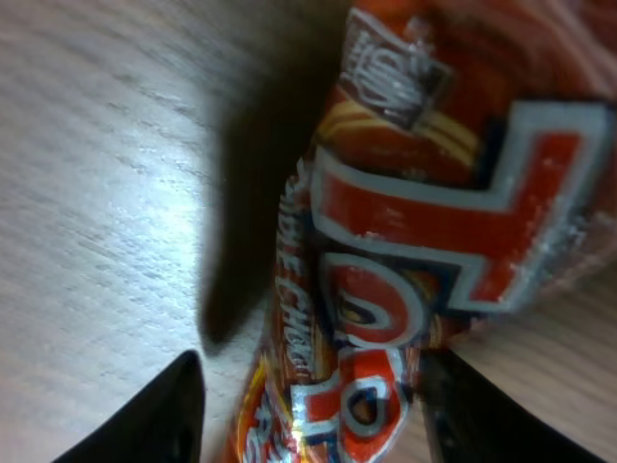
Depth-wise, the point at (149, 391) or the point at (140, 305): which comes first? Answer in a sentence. Of the point at (149, 391) and the point at (140, 305), the camera is closer to the point at (149, 391).
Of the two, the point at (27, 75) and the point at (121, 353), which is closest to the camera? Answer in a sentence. For the point at (27, 75) versus the point at (121, 353), closer to the camera is the point at (27, 75).
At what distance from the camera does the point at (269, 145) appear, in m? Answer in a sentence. The photo places the point at (269, 145) at a depth of 0.076 meters.
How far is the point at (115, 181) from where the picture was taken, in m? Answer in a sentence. The point at (115, 181) sits 0.080 meters from the camera.
